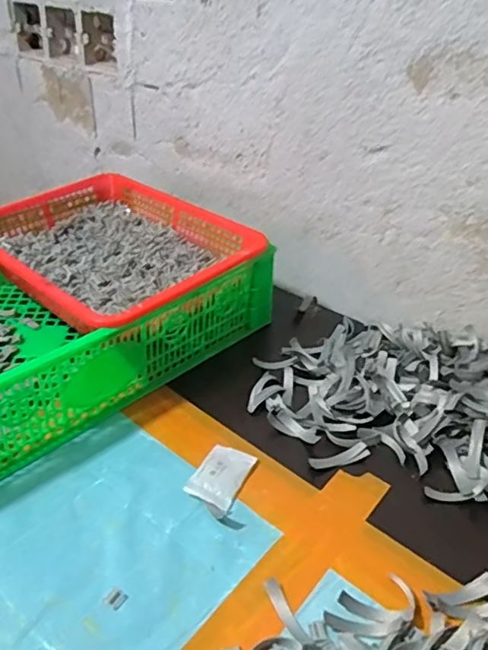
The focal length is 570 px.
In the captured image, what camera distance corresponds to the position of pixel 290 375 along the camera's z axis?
597 millimetres

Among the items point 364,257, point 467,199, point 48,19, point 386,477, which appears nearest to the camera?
point 386,477

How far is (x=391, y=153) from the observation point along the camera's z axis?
59.8 centimetres

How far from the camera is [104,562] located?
0.41 meters

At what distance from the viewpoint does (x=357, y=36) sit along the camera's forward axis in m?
0.57

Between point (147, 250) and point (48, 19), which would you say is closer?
point (147, 250)

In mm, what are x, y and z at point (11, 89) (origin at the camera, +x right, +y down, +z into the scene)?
(-407, -410, 979)

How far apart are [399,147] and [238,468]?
1.185 feet

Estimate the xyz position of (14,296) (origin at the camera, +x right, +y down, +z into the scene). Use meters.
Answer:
(-0.281, -0.035, 0.682)

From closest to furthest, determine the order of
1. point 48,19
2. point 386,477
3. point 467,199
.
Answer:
point 386,477, point 467,199, point 48,19

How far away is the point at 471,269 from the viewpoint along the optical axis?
1.930ft

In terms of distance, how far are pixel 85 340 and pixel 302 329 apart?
28.8cm

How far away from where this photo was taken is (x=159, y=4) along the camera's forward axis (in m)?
0.70

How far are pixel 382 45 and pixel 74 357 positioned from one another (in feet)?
1.35

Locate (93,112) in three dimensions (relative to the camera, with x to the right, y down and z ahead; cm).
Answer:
(-23.2, -32.5, 86.4)

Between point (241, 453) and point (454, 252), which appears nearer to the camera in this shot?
point (241, 453)

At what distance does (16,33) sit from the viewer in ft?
2.99

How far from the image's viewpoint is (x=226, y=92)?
697mm

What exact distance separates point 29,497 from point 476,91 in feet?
1.71

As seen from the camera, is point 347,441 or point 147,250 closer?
point 347,441

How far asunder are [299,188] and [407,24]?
0.21 meters

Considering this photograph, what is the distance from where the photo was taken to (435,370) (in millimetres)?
552

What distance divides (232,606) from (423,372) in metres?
0.29
